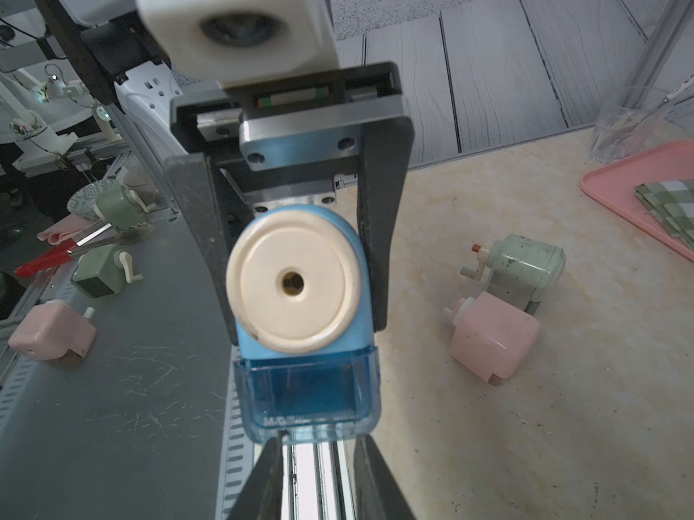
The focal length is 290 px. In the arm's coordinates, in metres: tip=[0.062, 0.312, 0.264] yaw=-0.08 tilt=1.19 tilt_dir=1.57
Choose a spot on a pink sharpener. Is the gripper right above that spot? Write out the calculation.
Pink sharpener: pixel (498, 331)
Going straight down, the gripper lands at: (369, 514)
Error right in the picture: about 0.143 m
Error up in the picture: about 0.130 m
Picture right, in the arm's axes = (cos(yaw), sin(yaw)) = (cos(-0.08), sin(-0.08)) = (0.997, -0.080)
Picture up, in the arm's axes = (-sin(yaw), cos(yaw)) = (0.080, 0.997)
Move = error right * picture right + error up * picture up = 0.143 * (0.997, -0.080) + 0.130 * (0.080, 0.997) = (0.153, 0.118) m
Target = tip + move = (0.062, 0.312) + (0.153, 0.118) = (0.215, 0.430) m
Length of the move = sqrt(0.153^2 + 0.118^2) = 0.193 m
Lined up (within 0.02 m)? 0.193 >= 0.02, so no
